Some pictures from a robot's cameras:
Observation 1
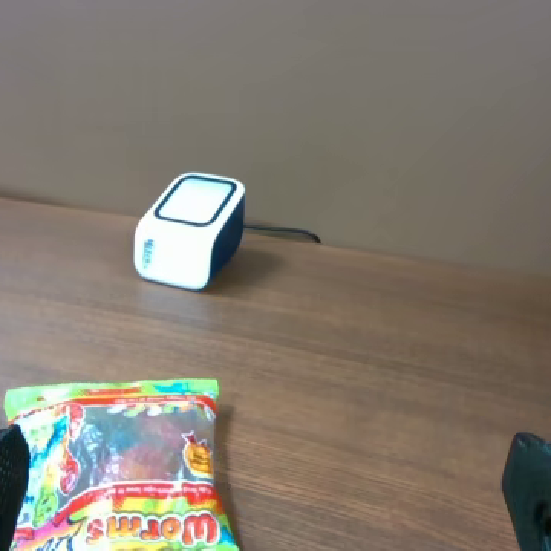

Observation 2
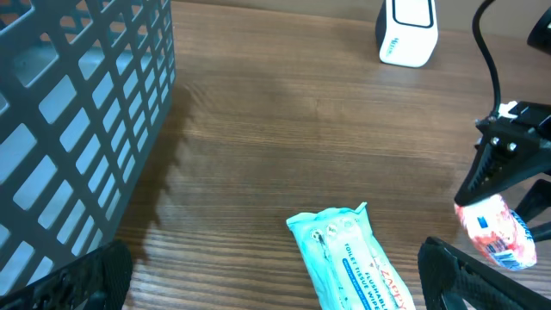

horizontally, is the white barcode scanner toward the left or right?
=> right
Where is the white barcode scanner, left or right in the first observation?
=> left
